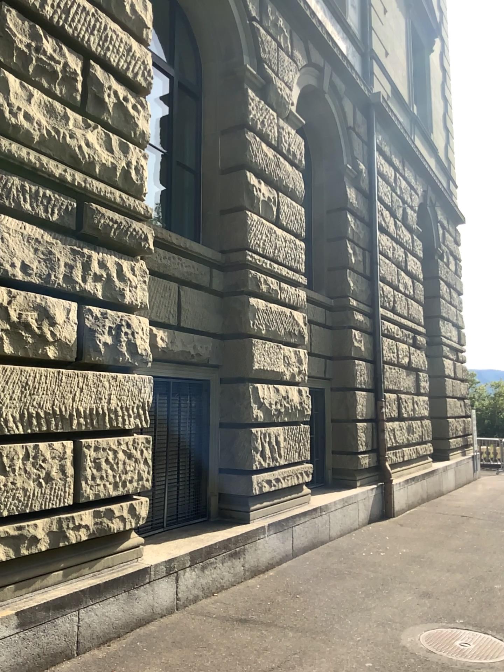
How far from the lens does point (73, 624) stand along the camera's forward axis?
3752mm

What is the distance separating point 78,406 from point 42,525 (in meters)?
0.83

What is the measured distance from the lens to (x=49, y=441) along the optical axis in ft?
12.6

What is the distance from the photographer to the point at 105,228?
180 inches

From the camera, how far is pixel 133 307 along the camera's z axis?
15.8ft

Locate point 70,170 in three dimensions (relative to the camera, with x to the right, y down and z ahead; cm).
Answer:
(-140, -123, 432)

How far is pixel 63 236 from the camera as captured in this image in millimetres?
4172

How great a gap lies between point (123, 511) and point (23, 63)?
3452 mm

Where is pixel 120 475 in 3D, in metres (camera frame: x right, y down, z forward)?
(-1.04, 1.17, 4.43)

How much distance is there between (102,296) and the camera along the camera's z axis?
4.45 metres

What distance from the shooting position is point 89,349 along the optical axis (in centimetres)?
424

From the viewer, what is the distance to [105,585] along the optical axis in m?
3.98

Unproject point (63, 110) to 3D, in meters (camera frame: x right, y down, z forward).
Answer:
(-1.45, -1.68, 4.28)

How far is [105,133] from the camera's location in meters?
4.74
